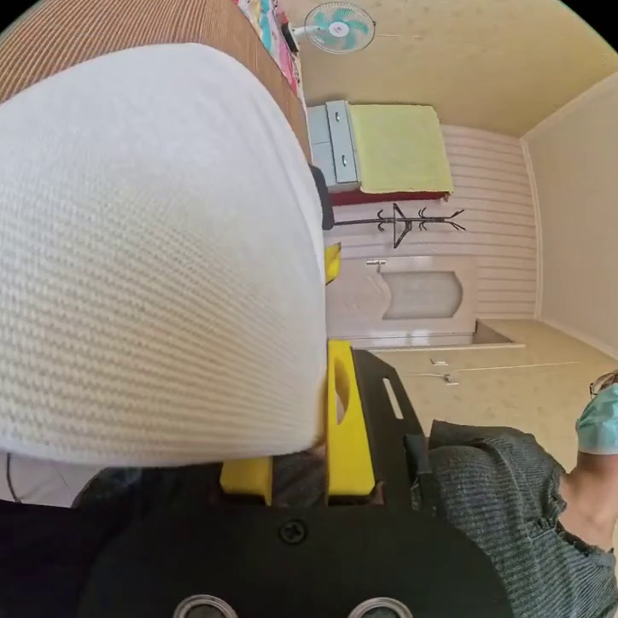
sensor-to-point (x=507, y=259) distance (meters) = 2.78
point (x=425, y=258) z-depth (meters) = 3.01
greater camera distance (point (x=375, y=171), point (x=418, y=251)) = point (x=418, y=251)
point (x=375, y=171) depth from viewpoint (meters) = 2.52
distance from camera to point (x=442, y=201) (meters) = 2.78
